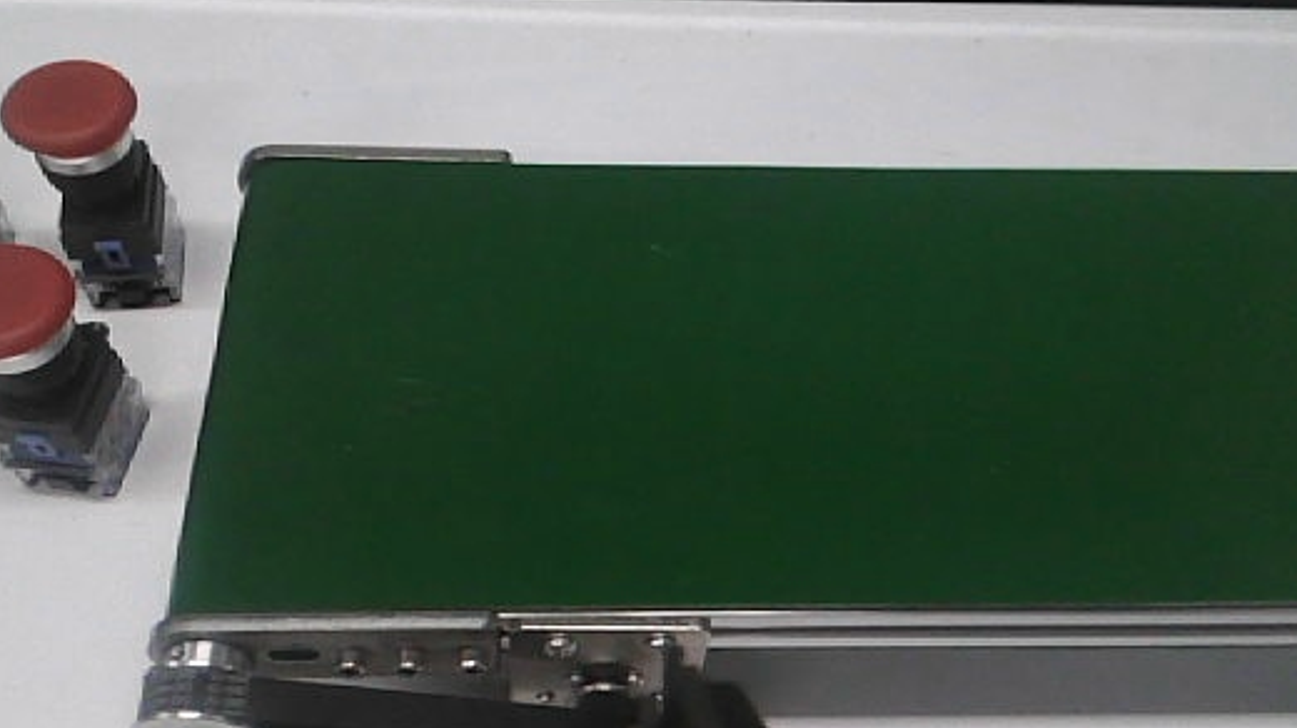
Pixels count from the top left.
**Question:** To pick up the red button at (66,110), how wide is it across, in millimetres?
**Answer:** approx. 38 millimetres

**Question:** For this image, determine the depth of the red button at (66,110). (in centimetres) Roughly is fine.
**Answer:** approx. 36 centimetres

